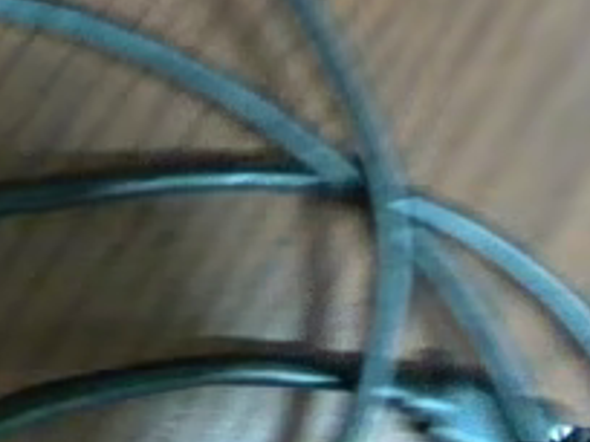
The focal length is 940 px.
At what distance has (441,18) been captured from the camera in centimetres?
15.9

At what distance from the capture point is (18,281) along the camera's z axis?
12.4 centimetres

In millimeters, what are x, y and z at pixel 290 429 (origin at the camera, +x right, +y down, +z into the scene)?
(-2, 30, 141)

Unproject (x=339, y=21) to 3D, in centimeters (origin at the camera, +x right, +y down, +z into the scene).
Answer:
(0.6, -3.1, 15.1)

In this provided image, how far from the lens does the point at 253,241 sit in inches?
5.54

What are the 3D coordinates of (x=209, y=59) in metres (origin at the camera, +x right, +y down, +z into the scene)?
(-0.013, -0.024, 0.140)

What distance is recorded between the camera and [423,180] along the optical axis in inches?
6.09

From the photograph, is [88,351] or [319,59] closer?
[88,351]

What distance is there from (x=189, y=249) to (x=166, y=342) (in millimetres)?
14

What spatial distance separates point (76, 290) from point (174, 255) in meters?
0.015

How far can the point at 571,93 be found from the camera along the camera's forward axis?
0.555 feet

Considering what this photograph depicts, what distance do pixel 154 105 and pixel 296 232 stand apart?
29mm

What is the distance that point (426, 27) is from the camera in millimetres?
158

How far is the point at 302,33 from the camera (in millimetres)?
147

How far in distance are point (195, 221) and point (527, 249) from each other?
0.186 feet

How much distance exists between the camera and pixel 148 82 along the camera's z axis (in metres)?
0.135

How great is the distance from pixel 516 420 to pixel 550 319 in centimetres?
1.8

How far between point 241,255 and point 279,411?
0.075 feet

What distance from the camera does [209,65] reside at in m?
0.139

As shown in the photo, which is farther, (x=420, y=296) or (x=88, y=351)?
(x=420, y=296)
